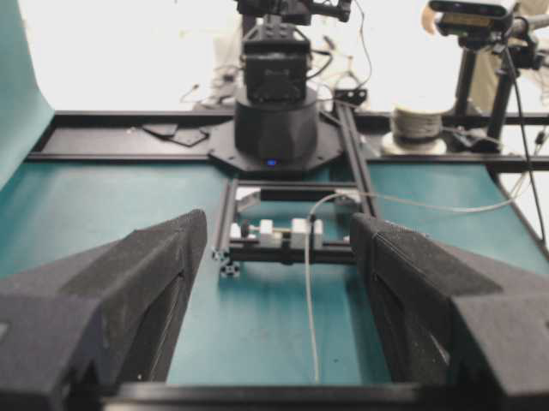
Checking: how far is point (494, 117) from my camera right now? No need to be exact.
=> 82 cm, roughly.
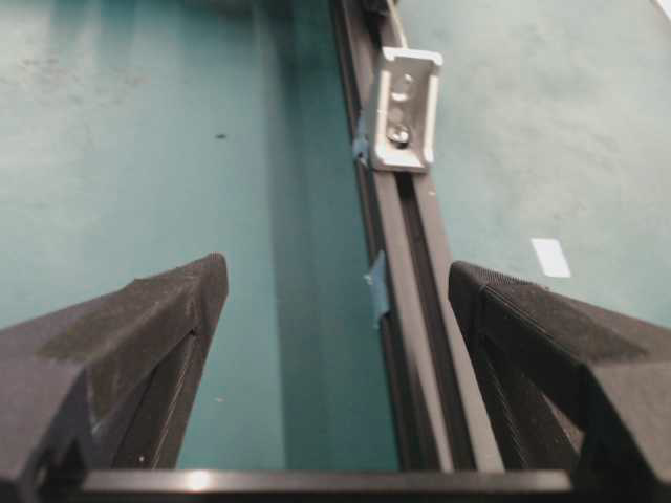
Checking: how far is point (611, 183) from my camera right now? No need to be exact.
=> 29 cm, roughly.
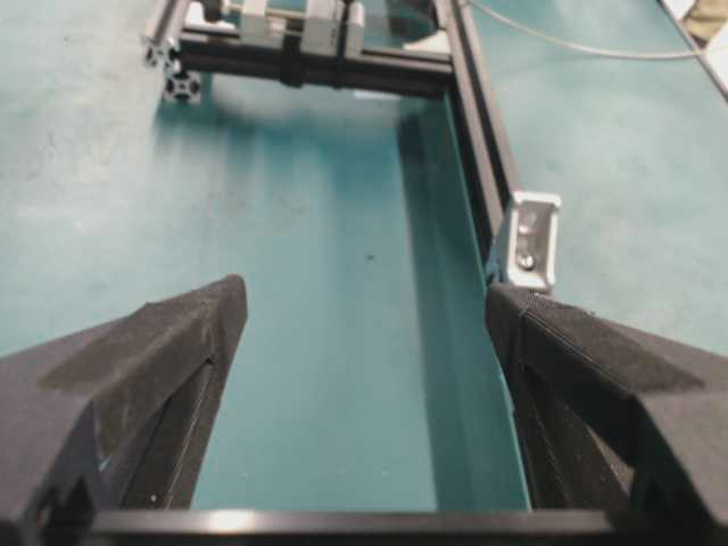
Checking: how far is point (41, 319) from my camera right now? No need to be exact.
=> 29 cm, roughly.
